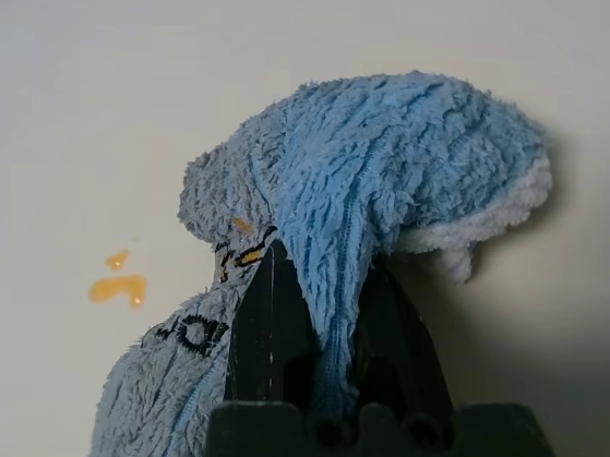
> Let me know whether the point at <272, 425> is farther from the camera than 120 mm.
No.
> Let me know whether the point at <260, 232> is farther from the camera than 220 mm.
No.
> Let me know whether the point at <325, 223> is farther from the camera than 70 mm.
Yes.
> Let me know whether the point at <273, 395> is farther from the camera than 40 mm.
Yes.
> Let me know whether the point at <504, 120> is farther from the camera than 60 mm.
Yes.
